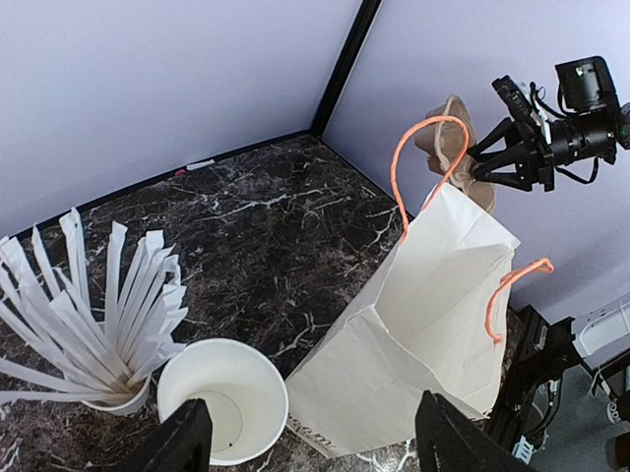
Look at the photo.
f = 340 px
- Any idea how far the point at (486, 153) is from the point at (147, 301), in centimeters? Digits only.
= 43.4
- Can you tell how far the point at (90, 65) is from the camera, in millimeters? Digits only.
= 353
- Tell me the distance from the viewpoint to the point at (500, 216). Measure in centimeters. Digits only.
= 67.3
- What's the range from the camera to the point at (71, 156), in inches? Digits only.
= 16.8
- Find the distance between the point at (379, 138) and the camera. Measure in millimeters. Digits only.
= 806
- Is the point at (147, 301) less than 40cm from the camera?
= yep
